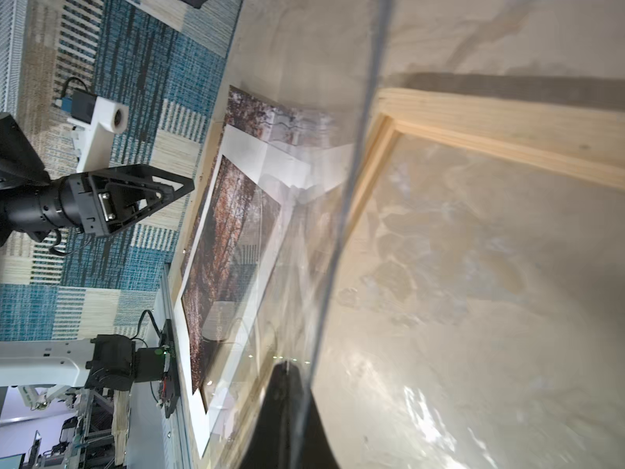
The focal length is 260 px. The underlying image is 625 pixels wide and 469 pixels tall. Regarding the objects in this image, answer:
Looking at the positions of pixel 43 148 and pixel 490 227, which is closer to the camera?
pixel 490 227

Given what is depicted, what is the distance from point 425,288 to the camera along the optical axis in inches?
6.49

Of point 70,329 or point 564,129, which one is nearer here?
point 564,129

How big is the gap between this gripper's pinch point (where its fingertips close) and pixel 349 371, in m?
0.119

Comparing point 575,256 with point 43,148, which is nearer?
point 575,256

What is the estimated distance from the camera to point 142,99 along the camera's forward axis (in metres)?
0.591

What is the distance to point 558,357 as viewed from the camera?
11.9cm

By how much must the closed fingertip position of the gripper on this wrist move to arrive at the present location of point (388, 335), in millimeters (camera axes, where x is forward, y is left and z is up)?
(85, -59, -13)

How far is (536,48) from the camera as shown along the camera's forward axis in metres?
0.140

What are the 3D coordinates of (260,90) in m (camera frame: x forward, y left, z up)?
(0.401, 0.082, 0.209)

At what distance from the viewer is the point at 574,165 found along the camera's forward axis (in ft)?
0.407

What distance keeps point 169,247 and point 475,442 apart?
0.828m

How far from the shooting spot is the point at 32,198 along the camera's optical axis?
0.901 ft

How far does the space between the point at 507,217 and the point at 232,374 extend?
325 mm

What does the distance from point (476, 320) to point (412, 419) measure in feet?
0.219

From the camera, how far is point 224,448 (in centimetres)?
31.3

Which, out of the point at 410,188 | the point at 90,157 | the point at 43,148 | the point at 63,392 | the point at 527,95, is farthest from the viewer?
the point at 43,148

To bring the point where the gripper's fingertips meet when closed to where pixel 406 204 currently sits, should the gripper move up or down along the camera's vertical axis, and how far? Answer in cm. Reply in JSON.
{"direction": "up", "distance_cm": 6.8}

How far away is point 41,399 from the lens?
1.383 ft

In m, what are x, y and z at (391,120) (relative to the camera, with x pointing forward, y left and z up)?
(0.199, -0.057, 0.078)

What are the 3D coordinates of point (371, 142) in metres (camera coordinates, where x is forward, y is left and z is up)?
(0.213, -0.046, 0.068)

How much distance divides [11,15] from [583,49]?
78.7 centimetres

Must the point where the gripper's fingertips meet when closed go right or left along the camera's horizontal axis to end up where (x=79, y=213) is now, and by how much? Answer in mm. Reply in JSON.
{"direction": "left", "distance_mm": 249}

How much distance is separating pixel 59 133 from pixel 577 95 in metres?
0.810

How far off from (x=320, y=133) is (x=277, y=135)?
0.085m

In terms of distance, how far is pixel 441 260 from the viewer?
0.526ft

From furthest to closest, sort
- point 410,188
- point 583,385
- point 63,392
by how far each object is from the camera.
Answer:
1. point 63,392
2. point 410,188
3. point 583,385
